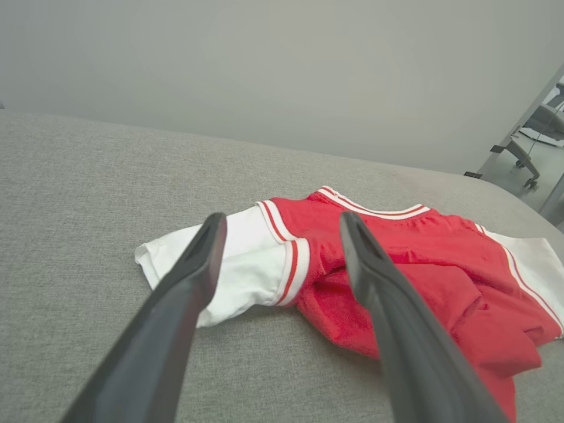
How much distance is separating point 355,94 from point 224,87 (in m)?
0.279

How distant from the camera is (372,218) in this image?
1.066 ft

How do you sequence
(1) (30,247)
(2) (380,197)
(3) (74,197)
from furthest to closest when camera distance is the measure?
(2) (380,197) → (3) (74,197) → (1) (30,247)

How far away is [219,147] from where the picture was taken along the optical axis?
0.381 metres

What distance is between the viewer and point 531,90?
26.35 inches

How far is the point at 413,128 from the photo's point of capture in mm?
693

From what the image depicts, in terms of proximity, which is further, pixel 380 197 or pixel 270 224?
pixel 380 197

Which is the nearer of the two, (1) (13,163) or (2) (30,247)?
(2) (30,247)

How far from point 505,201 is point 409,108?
10.86 inches

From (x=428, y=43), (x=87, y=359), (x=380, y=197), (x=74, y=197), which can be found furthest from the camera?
(x=428, y=43)

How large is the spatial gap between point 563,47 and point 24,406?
993 millimetres

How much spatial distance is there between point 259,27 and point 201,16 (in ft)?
0.340

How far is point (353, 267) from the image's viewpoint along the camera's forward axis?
0.090 meters

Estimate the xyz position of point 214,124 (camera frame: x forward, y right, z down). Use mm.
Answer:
(612, -147, -190)

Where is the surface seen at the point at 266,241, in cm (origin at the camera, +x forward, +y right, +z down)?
(25.5, -1.4, 2.7)

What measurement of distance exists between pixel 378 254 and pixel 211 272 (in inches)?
1.94

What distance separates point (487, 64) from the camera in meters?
0.609

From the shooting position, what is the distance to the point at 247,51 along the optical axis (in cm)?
52.6

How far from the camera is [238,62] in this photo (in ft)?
1.761

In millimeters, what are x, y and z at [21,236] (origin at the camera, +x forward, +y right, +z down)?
(193, -186, 18)

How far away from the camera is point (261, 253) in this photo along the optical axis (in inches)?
7.43

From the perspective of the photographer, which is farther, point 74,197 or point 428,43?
point 428,43

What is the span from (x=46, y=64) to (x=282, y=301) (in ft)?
2.029
